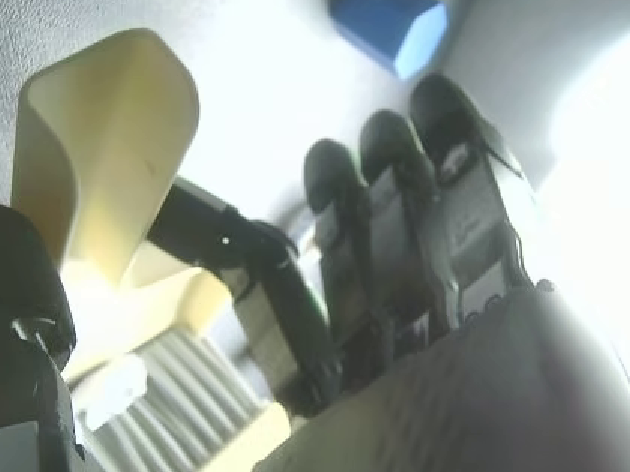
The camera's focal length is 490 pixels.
Which sits further from the lens, the spot at pixel (x=233, y=68) or the spot at pixel (x=560, y=188)?
Answer:
spot at pixel (x=560, y=188)
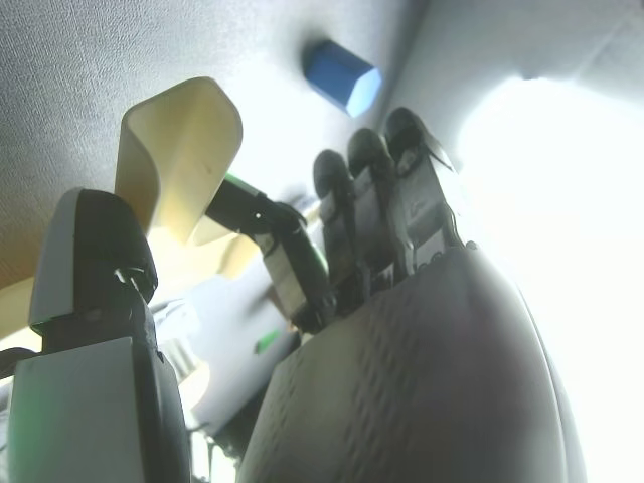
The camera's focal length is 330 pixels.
Which sits further from the lens, the spot at pixel (x=422, y=58) or the spot at pixel (x=67, y=183)?
Answer:
spot at pixel (x=422, y=58)
